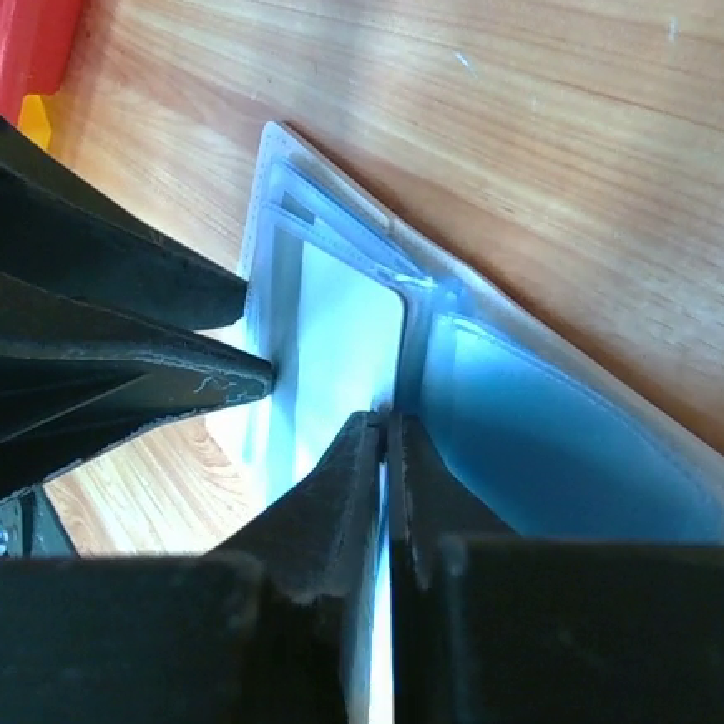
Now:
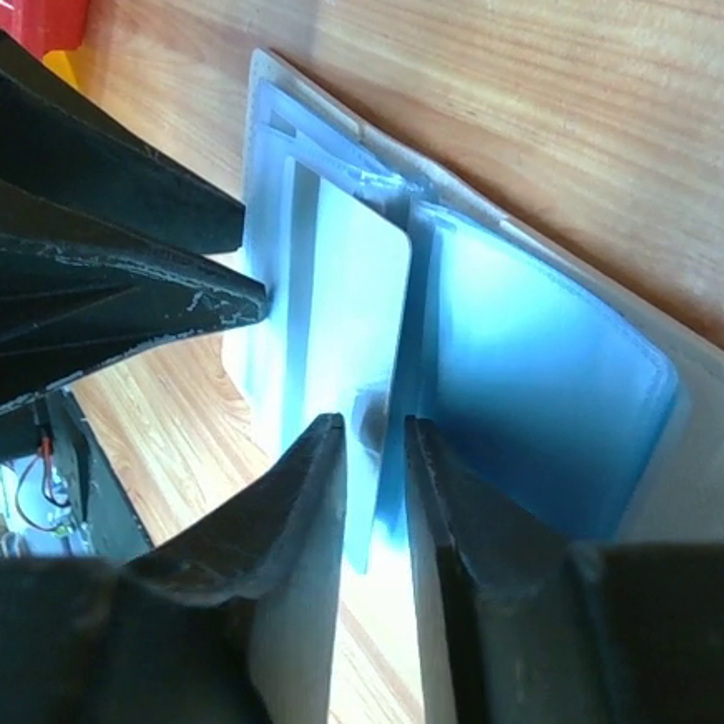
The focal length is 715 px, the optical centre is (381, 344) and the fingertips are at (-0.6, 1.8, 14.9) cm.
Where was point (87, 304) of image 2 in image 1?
[94, 396]
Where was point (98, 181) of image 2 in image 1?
[99, 268]
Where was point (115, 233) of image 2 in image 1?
[131, 324]
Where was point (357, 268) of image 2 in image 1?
[368, 354]
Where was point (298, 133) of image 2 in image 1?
[316, 220]
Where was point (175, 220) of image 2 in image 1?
[175, 300]
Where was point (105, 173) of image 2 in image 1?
[108, 260]
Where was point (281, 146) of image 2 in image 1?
[295, 231]
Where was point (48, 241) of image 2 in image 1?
[72, 344]
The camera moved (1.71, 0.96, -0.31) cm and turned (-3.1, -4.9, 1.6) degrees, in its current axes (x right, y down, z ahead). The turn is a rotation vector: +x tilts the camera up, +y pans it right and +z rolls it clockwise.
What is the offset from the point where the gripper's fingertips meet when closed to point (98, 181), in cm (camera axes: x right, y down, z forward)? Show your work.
Match in image 1: (99, 268)
Lens distortion: small
Without the rotation = (99, 268) rotated by (3.1, 4.9, -1.6) degrees = (163, 238)
Parallax in x = 163 - 98 = 65 px
Pixels from centre = 163 - 381 = -218 px
Depth = (focal length * move right - pixels from centre * move ahead) / parallax = (715 * 1.71 - (-218) * (-0.31)) / 65 = (1222.65 - 67.58) / 65 = 1155.07 / 65 = 17.8 cm
Right of the camera = (x - centre x) * depth / focal length = (98 - 381) * 17.8 / 715 = -7.0 cm
Down from the camera = (y - centre y) * depth / focal length = (181 - 344) * 17.8 / 715 = -4.1 cm
Offset = (right, down, depth) - fingertips = (-7.0, -4.1, 17.8) - (-0.6, 1.8, 14.9) = (-6.4, -5.9, 2.9) cm
Is that point where the fingertips would close? no
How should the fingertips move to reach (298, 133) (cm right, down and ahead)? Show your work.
Match in image 1: (316, 220)
Lens distortion: small
Without the rotation = (316, 220) rotated by (3.1, 4.9, -1.6) degrees = (373, 181)
Parallax in x = 373 - 298 = 75 px
Pixels from centre = 373 - 381 = -8 px
Depth = (focal length * move right - pixels from centre * move ahead) / parallax = (715 * 1.71 - (-8) * (-0.31)) / 75 = (1222.65 - 2.48) / 75 = 1220.17 / 75 = 16.3 cm
Right of the camera = (x - centre x) * depth / focal length = (298 - 381) * 16.3 / 715 = -1.9 cm
Down from the camera = (y - centre y) * depth / focal length = (133 - 344) * 16.3 / 715 = -4.8 cm
Offset = (right, down, depth) - fingertips = (-1.9, -4.8, 16.3) - (-0.6, 1.8, 14.9) = (-1.3, -6.6, 1.4) cm
Is that point where the fingertips would close? no
